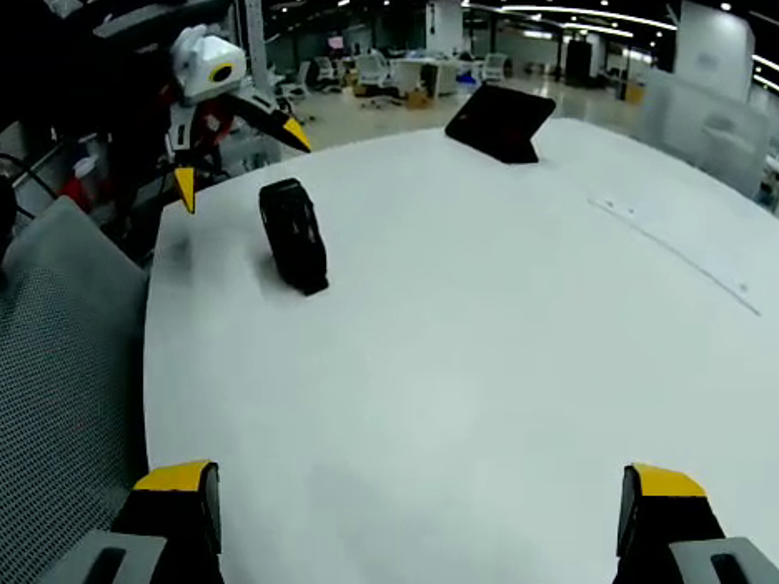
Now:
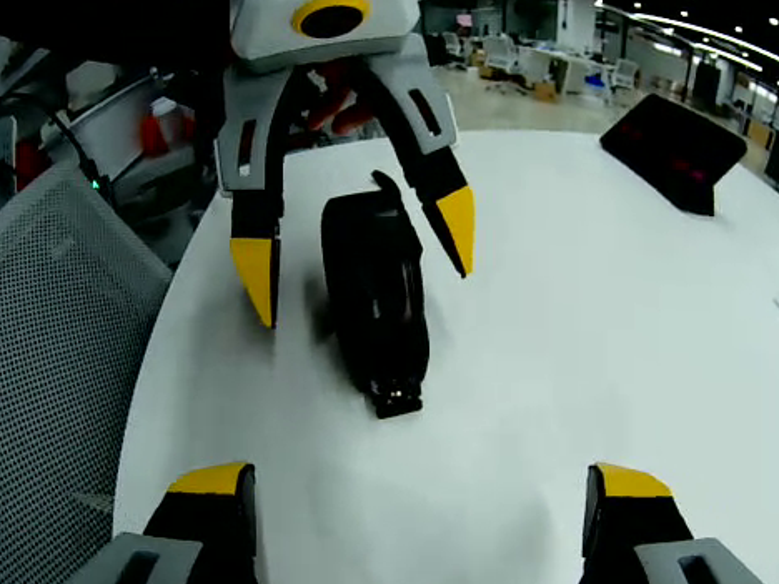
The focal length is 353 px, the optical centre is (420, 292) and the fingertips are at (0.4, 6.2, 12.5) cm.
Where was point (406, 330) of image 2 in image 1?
[314, 247]
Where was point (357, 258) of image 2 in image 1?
[280, 201]
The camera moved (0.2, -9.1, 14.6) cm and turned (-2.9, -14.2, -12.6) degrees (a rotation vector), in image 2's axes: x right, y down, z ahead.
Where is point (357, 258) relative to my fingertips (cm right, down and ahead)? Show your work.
Match in image 1: (280, 201)
Lens distortion: too large to triangulate
Estimated depth ≈ 16.4 cm
Right of the camera = (x - centre x) · depth / focal length = (357 - 420) · 16.4 / 353 = -2.9 cm
Down from the camera = (y - centre y) · depth / focal length = (258 - 292) · 16.4 / 353 = -1.6 cm
Offset = (right, down, depth) - fingertips = (-2.9, -1.6, 16.4) - (0.4, 6.2, 12.5) = (-3.3, -7.8, 3.9) cm
Would the fingertips close on that exact spot? no
